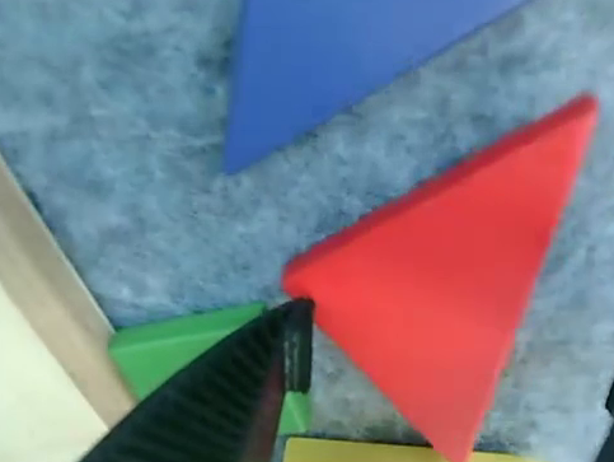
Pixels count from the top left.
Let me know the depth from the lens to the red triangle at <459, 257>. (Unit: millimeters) 105 millimetres.
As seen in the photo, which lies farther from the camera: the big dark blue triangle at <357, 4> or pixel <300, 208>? Pixel <300, 208>.
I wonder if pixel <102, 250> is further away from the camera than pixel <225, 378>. Yes.
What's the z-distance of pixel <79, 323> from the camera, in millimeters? 122 millimetres.
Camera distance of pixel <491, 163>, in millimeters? 94 millimetres.
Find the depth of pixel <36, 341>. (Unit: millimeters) 124 millimetres.
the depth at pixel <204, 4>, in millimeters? 92 millimetres.
